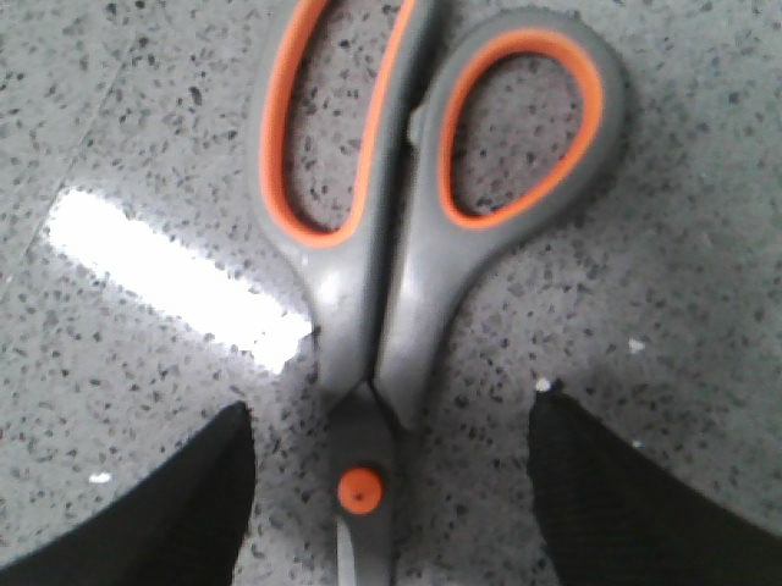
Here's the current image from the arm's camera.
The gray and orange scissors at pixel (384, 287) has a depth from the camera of 13.3 centimetres.
